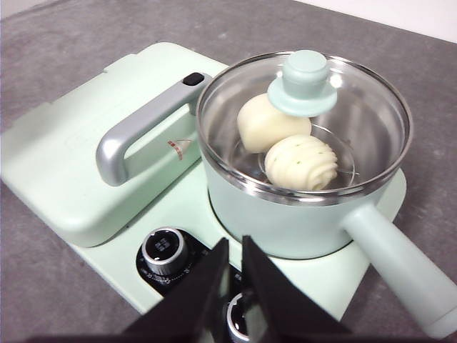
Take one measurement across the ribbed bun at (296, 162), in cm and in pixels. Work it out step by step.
Physical span ≈ 5.6 cm
Endpoints: (264, 162), (336, 162)
Span in the image = 336 - 264 = 72 px
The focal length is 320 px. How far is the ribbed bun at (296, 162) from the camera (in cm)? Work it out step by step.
Depth = focal length * physical span / span in the image = 320 * 5.6 / 72 = 24.9 cm
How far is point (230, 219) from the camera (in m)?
0.257
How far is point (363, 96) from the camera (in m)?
0.272
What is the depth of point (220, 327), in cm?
10.0
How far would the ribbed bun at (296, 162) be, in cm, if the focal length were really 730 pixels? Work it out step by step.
Depth = focal length * physical span / span in the image = 730 * 5.6 / 72 = 56.8 cm
